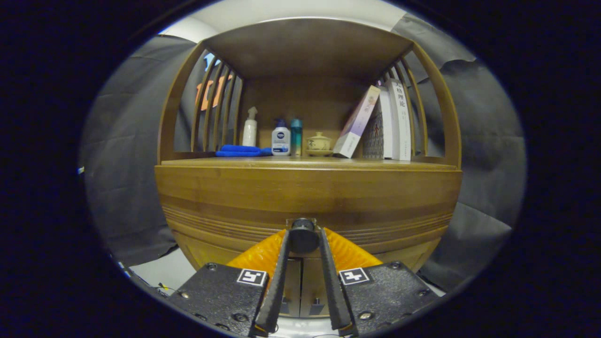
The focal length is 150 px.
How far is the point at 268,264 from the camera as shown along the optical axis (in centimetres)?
8.3

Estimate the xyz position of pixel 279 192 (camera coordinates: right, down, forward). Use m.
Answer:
(-0.029, 0.028, 0.170)

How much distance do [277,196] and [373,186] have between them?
0.113m

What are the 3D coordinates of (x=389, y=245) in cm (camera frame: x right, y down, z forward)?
(12.5, 12.5, 17.0)

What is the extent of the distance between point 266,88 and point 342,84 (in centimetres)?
29.4

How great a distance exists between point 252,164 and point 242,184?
31mm

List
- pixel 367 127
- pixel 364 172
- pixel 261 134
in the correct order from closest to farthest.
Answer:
pixel 364 172
pixel 367 127
pixel 261 134

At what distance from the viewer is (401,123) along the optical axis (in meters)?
0.303

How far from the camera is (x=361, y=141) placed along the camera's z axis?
50.6 centimetres

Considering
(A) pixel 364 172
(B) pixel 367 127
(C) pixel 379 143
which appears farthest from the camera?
(B) pixel 367 127

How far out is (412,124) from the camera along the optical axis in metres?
0.293

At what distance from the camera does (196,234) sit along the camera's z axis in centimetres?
17.8

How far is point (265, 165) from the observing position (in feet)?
0.566

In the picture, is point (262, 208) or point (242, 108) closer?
point (262, 208)

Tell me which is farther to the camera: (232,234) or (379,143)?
(379,143)

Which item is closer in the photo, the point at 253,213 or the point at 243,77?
the point at 253,213

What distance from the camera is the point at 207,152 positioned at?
0.334m

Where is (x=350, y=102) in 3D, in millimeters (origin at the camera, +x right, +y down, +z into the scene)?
(166, -290, 483)

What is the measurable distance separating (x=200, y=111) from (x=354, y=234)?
426mm

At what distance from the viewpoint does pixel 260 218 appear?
0.571 ft

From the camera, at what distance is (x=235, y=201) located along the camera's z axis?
17.3 centimetres

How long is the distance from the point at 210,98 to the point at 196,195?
0.317m

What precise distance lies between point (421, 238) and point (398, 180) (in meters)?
0.138
